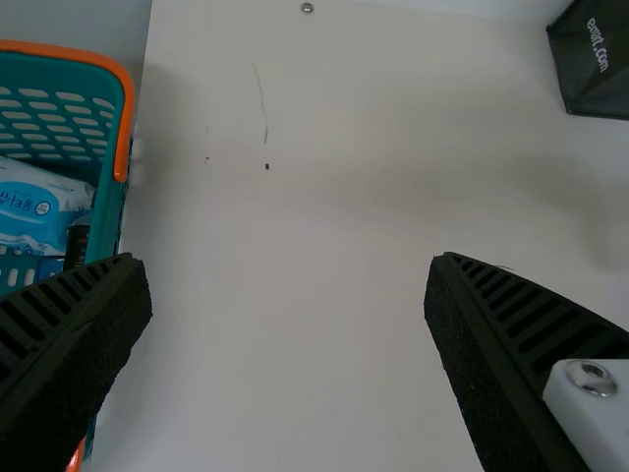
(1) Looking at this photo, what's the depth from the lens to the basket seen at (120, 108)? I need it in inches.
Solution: Close to 12.1 in.
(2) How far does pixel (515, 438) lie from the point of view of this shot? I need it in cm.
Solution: About 6.5 cm from the camera.
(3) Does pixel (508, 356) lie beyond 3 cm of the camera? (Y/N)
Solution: Y
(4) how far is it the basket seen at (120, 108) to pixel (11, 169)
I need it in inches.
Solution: About 9.0 in, straight-line.
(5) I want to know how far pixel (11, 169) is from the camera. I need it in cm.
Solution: 43.2 cm.
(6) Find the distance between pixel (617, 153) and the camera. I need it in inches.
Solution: 17.4 in, roughly.
